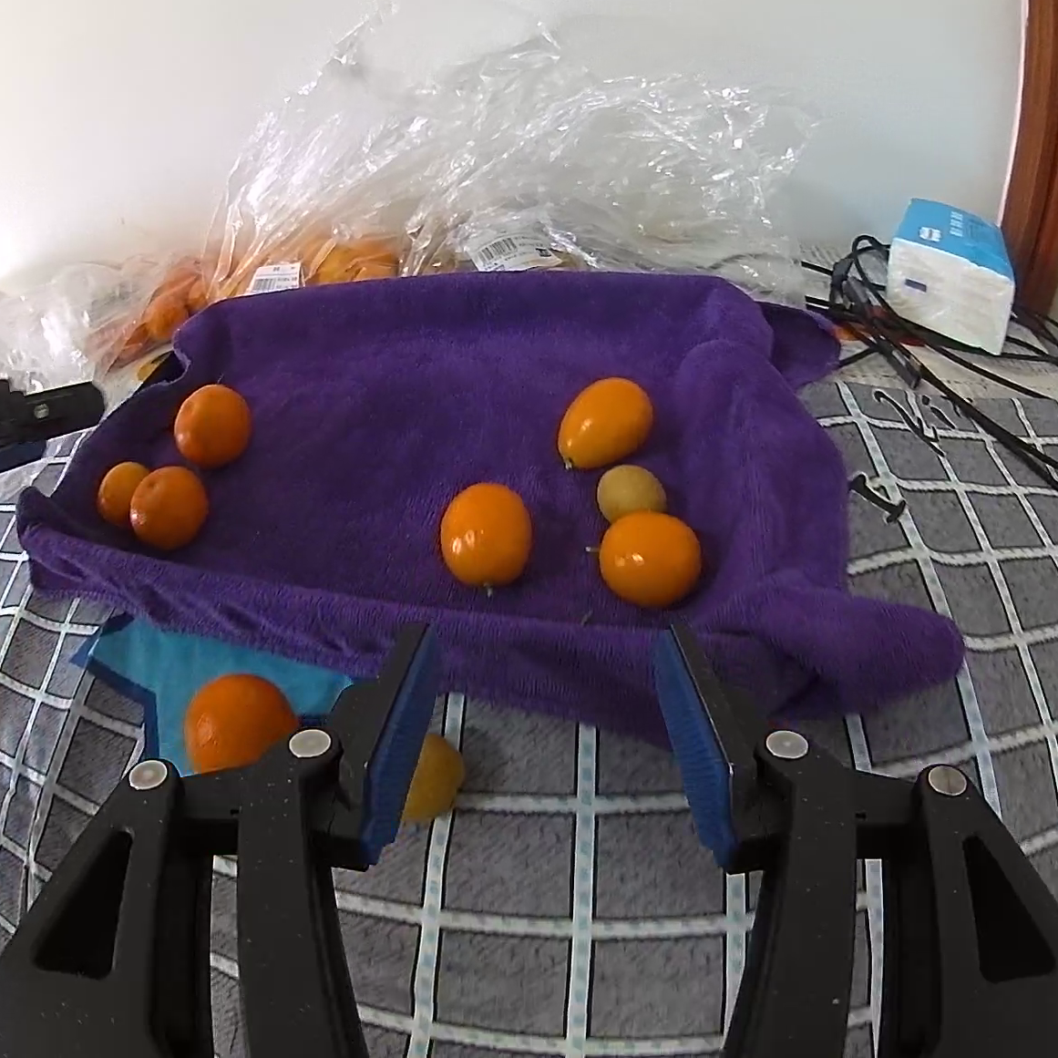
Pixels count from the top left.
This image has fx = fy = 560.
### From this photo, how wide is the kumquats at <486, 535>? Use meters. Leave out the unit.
0.031

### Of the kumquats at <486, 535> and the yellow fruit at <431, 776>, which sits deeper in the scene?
kumquats

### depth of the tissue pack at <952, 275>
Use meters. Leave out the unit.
0.261

